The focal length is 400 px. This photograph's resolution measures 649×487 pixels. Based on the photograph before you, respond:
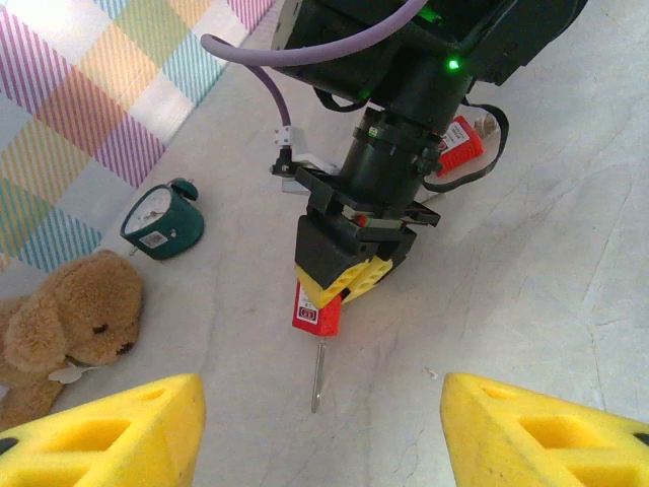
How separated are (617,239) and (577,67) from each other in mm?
179

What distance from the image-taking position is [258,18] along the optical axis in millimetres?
729

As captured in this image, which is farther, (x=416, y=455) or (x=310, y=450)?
(x=310, y=450)

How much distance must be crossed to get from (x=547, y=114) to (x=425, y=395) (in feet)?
0.86

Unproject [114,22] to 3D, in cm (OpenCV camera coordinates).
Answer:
(-29.3, -31.8, 56.4)

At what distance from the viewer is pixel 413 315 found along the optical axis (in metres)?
0.32

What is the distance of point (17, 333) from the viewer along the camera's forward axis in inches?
14.29

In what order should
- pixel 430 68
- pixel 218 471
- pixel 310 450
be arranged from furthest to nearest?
pixel 218 471, pixel 310 450, pixel 430 68

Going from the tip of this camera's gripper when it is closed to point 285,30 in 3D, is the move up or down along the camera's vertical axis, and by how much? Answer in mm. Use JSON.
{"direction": "up", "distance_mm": 153}

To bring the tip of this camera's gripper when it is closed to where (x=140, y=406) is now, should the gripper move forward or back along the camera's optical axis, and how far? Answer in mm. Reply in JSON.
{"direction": "back", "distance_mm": 19}

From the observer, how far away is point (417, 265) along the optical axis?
33.5 cm

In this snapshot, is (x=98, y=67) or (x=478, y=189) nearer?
(x=478, y=189)

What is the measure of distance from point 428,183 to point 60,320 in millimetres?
378

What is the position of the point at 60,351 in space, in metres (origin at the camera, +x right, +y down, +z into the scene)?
(-0.245, 0.101, 0.374)

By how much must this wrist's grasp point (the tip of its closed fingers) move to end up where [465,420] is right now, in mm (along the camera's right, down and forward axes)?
(29, 0, -13)

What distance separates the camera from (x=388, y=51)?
0.718 ft

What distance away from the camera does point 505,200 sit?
32.6 cm

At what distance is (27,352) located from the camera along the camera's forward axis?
358 mm

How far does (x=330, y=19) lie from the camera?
0.20m

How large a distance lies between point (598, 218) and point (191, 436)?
0.31 m

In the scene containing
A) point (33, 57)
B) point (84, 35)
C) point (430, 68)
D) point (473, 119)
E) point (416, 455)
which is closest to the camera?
point (430, 68)

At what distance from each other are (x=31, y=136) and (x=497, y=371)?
2.007 ft

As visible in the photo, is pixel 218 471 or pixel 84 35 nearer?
pixel 218 471

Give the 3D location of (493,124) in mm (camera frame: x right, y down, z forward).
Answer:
(157, -108, 356)

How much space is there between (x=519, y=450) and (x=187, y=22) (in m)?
0.74

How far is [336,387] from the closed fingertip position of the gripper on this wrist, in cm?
23.9

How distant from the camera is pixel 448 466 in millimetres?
255
